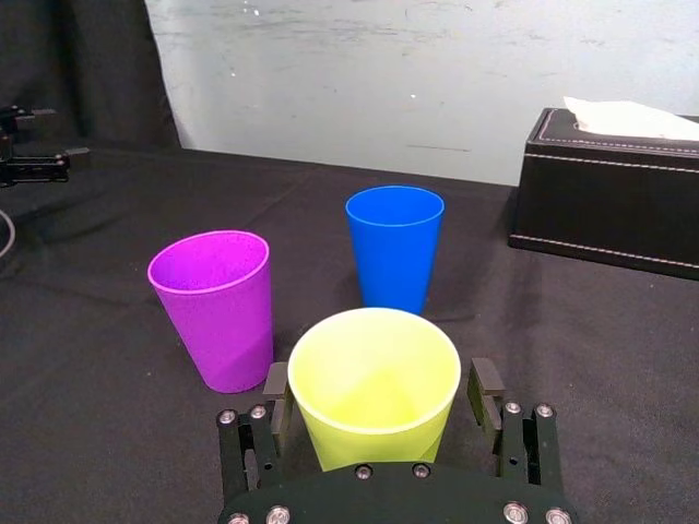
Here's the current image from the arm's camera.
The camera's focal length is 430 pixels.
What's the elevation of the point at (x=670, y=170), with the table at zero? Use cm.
About 8.5 centimeters
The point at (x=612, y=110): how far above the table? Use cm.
About 10.9 centimeters
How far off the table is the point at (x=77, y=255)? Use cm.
About 0.0 centimeters
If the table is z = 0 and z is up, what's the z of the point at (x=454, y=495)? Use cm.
About 9.9 centimeters
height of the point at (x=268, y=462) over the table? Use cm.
About 8.4 centimeters
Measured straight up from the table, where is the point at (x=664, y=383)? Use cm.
About 0.0 centimeters
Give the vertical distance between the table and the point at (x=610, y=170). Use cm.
About 8.0 centimeters
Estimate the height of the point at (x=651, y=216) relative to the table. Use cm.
About 4.8 centimeters
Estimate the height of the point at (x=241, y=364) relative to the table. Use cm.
About 2.5 centimeters
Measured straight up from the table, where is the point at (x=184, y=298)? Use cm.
About 7.8 centimeters
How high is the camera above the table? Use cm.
About 19.7 centimeters
